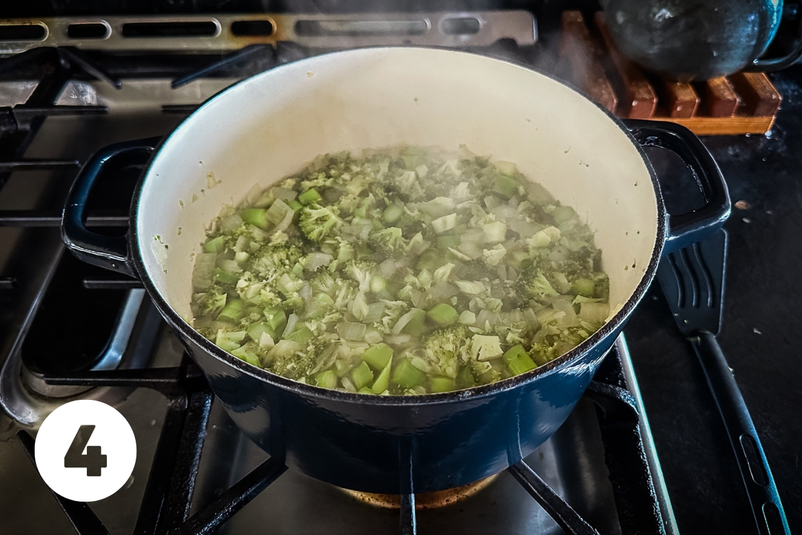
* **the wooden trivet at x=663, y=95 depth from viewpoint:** 0.46 meters
